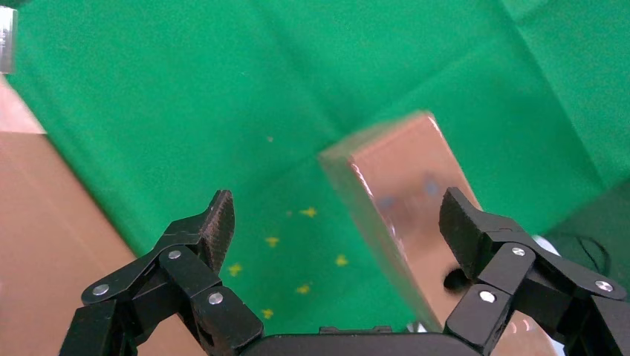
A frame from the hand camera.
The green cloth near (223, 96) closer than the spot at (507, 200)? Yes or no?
yes
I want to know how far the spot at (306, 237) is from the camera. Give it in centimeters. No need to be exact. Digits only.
42
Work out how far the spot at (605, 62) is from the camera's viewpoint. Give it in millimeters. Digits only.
419
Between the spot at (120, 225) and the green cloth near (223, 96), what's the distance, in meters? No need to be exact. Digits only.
0.19
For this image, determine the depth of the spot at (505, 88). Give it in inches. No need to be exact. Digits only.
16
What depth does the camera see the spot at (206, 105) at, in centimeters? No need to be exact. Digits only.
37
